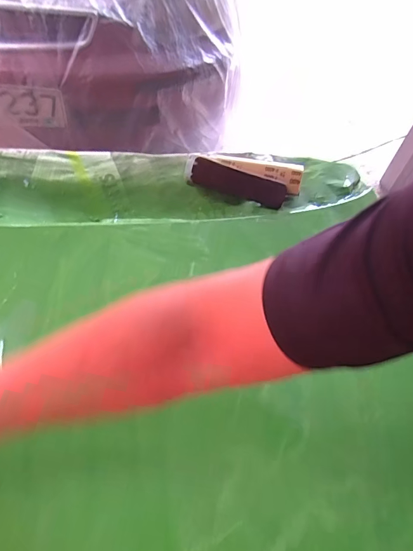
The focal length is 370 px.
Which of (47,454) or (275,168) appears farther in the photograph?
(275,168)

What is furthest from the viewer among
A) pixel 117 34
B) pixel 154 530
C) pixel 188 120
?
pixel 188 120

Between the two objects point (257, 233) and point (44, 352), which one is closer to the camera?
point (44, 352)

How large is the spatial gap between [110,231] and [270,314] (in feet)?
1.082

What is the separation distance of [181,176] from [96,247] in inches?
8.55

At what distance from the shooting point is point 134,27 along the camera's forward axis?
1164mm

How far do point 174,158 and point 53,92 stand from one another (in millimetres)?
732

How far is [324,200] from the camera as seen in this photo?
63.3 cm

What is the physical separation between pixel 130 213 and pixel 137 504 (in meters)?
0.409

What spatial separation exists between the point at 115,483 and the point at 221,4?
149.3cm

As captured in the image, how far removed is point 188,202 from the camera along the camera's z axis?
613 mm

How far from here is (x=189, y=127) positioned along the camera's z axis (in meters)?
1.465

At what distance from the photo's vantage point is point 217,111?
149.5cm

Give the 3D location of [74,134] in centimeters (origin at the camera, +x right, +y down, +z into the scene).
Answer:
(-46.2, -49.3, 130.8)

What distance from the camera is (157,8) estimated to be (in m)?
1.178

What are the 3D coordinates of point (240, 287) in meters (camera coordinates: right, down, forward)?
(0.024, 0.008, 0.256)

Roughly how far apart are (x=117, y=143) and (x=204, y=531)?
4.391ft

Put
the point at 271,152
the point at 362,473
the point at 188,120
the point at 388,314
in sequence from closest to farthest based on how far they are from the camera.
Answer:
the point at 388,314 → the point at 362,473 → the point at 188,120 → the point at 271,152

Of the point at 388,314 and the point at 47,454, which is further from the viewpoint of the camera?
the point at 47,454

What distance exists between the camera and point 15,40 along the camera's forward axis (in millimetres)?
1095

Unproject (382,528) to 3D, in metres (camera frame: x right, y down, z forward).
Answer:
(0.165, 0.237, 0.351)

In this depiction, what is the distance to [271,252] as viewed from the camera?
1.837 feet

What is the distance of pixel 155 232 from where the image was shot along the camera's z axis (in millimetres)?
511
